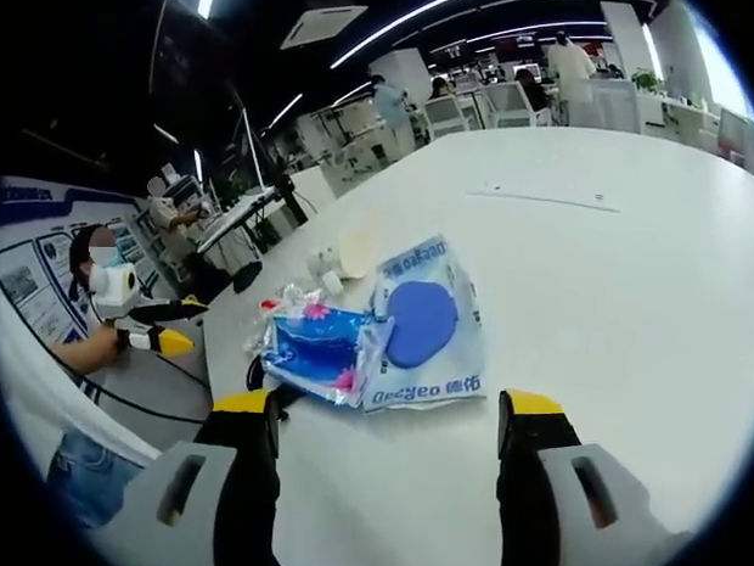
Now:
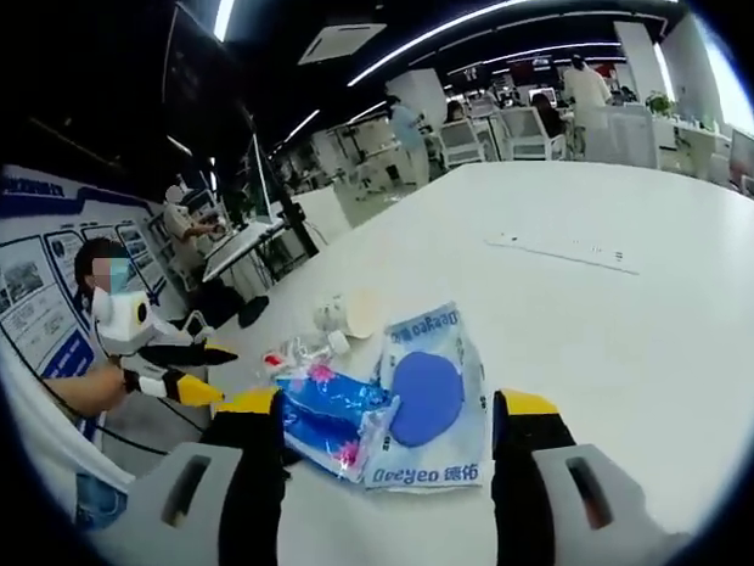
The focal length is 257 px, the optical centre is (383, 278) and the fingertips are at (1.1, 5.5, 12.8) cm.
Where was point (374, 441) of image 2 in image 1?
[372, 360]
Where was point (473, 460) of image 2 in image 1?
[474, 372]
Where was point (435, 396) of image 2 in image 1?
[429, 317]
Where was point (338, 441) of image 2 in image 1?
[336, 369]
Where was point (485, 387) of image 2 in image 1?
[477, 303]
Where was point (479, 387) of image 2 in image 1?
[471, 303]
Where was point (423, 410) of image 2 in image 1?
[419, 331]
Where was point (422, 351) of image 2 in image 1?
[414, 280]
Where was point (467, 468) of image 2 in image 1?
[468, 380]
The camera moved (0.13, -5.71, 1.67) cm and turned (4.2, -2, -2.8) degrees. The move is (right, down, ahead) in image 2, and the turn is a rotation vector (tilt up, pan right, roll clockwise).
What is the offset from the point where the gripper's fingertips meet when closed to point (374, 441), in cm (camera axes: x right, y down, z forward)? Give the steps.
Match in image 1: (372, 360)
Lens distortion: too large to triangulate
Depth ≈ 19.6 cm
Right of the camera ≈ -0.8 cm
Down from the camera ≈ 14.6 cm
Offset = (right, down, depth) - fingertips = (-0.8, 14.6, 19.6) - (1.1, 5.5, 12.8) = (-1.9, 9.1, 6.8) cm
If I closed now, would that point be between the fingertips? no
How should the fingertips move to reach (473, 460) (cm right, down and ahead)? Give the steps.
Match in image 1: (474, 372)
Lens distortion: too large to triangulate
Depth ≈ 16.2 cm
Right of the camera ≈ 7.5 cm
Down from the camera ≈ 15.1 cm
Offset = (right, down, depth) - fingertips = (7.5, 15.1, 16.2) - (1.1, 5.5, 12.8) = (6.4, 9.6, 3.4) cm
If I closed now, would that point be between the fingertips? no
